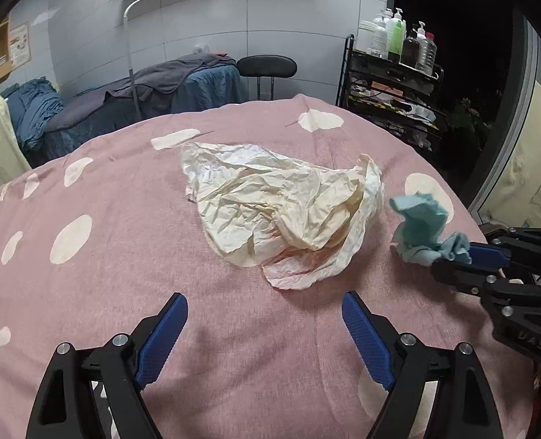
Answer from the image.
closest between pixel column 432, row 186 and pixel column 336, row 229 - Pixel column 336, row 229
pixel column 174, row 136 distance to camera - 279 mm
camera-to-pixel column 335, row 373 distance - 120 mm
